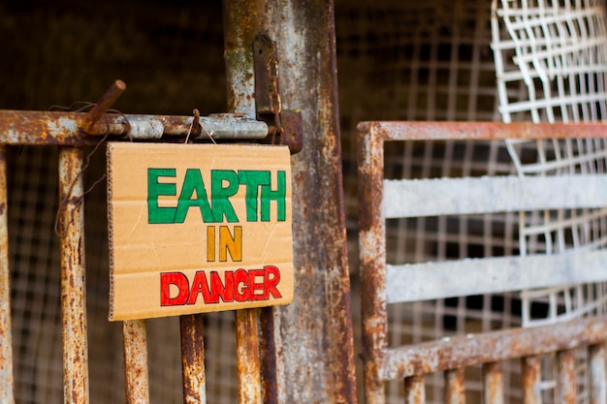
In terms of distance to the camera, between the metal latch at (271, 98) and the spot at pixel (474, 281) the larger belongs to the spot at pixel (474, 281).
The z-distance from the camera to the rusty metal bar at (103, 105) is 1.70 metres.
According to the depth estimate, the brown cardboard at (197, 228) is 1.78 metres from the camera.
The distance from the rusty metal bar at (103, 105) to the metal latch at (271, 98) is 0.34 metres.
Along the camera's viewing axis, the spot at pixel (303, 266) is 2.08 metres out.
